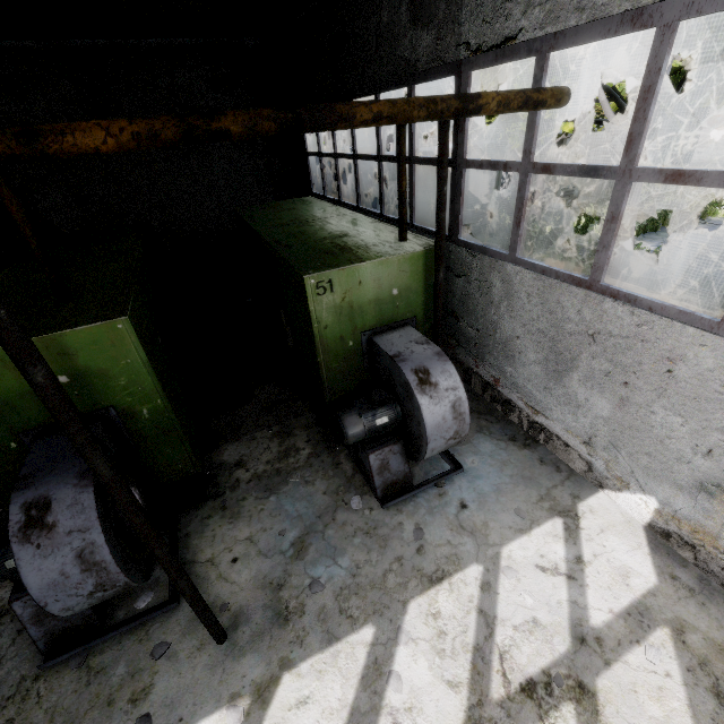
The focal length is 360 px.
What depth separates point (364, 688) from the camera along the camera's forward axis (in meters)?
3.43

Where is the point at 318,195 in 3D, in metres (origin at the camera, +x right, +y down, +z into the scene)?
(-1.44, -5.51, 11.95)

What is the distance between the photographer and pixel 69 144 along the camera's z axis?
1.58 meters

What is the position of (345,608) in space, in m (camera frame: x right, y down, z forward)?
(-0.18, 2.73, 4.02)

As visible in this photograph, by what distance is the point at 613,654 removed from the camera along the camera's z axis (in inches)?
137

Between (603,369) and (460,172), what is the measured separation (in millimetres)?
3590

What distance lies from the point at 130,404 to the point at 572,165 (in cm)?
572

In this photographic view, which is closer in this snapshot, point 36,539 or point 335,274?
point 36,539

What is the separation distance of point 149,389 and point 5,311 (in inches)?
102

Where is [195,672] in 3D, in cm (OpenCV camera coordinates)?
(-168, 312, 364)

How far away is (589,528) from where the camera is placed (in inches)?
179

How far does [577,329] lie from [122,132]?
15.9ft

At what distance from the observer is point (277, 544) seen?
15.4 ft

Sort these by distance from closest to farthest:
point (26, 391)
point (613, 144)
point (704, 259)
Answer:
point (26, 391)
point (704, 259)
point (613, 144)

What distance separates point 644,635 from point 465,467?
99.0 inches

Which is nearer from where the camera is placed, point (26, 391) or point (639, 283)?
point (26, 391)

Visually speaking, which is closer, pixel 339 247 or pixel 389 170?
pixel 339 247

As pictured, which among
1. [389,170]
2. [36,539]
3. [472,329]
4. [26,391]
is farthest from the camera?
[389,170]

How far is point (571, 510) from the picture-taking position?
15.6 feet

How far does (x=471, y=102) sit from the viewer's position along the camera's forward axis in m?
2.23

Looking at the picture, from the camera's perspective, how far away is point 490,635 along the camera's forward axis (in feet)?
12.1

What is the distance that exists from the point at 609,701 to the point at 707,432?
265 centimetres

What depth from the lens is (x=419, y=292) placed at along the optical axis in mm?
5191
